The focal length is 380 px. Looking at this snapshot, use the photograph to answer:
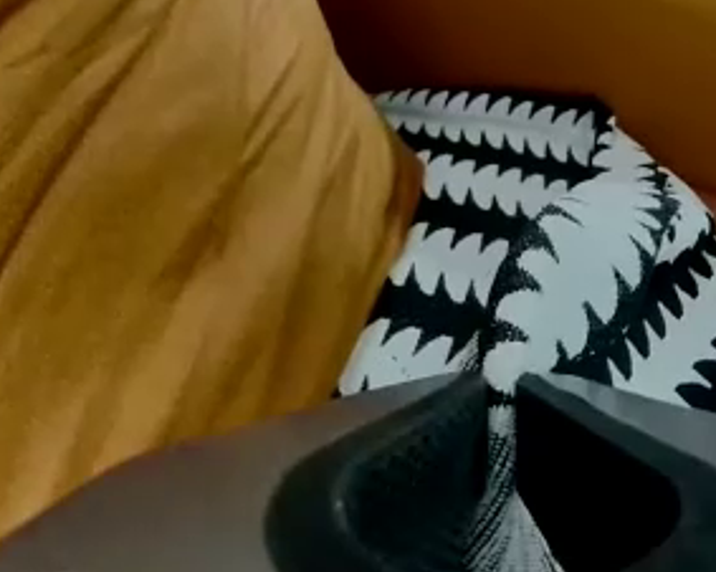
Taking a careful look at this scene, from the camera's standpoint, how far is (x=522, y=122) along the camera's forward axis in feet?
0.773

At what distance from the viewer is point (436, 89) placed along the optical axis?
0.913 feet

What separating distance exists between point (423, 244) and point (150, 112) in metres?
0.152

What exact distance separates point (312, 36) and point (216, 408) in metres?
0.159

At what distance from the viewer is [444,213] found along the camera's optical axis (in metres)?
0.226

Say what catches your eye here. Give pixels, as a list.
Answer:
- blanket (527,244)

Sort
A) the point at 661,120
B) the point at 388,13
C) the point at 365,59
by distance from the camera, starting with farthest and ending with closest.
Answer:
the point at 365,59 > the point at 388,13 > the point at 661,120

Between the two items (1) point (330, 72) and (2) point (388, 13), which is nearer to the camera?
(1) point (330, 72)

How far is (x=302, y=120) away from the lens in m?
0.157

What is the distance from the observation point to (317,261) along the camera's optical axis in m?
0.171

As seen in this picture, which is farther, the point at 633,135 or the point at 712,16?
the point at 633,135

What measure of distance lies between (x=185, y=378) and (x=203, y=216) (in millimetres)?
51

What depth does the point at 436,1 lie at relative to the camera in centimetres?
22.2

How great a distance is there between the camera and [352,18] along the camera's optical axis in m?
0.265

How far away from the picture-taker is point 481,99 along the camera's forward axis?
0.839 ft

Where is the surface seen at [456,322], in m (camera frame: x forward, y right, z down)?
(0.194, 0.049, 0.020)

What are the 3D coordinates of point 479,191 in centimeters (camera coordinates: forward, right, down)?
(22.6, 7.5, -5.9)

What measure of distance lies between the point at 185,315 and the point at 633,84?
0.294 m
